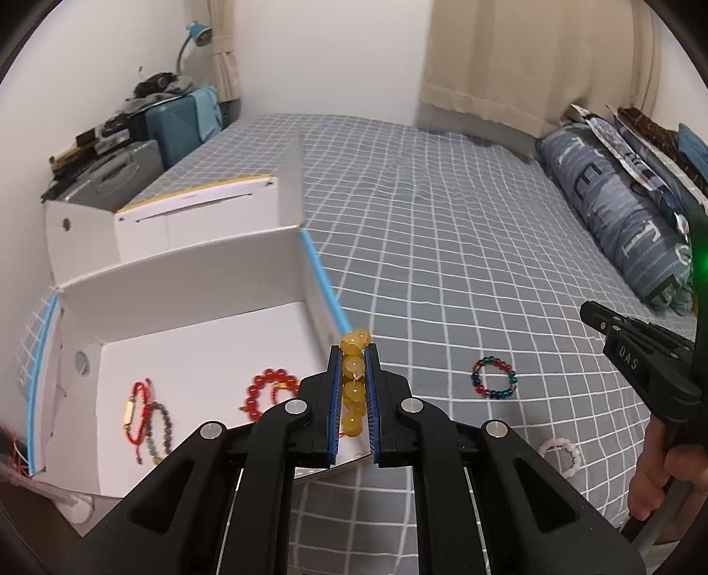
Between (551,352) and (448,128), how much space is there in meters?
1.061

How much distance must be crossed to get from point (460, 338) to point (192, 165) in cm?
92.6

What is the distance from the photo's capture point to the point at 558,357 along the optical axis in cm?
32.4

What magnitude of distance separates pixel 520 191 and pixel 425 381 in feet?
2.750

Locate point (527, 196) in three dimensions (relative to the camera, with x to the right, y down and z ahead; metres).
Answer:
(0.611, -0.319, 0.780)

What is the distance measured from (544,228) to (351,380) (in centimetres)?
79.8

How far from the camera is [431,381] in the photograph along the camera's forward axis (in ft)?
0.979

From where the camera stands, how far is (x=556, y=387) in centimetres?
28.7

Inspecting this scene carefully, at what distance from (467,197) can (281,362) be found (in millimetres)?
667

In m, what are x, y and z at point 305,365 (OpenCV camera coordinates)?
(-0.055, 0.090, 0.302)

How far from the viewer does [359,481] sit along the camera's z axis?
21.6cm

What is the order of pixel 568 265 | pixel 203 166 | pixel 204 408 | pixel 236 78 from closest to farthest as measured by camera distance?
pixel 204 408
pixel 568 265
pixel 203 166
pixel 236 78

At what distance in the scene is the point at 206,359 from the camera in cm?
28.8

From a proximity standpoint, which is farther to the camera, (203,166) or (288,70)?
(288,70)

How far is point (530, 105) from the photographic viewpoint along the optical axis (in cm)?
72.6

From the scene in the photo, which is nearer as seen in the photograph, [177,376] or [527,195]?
[177,376]

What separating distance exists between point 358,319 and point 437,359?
4.49 inches

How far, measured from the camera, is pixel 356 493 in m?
0.206

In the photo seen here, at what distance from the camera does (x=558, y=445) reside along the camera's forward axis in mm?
225

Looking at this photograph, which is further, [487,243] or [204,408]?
[487,243]

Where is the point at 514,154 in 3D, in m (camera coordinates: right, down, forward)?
(0.723, -0.598, 0.967)

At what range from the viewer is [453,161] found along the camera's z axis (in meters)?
0.866

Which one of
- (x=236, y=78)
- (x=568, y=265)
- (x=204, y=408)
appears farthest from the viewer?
(x=236, y=78)
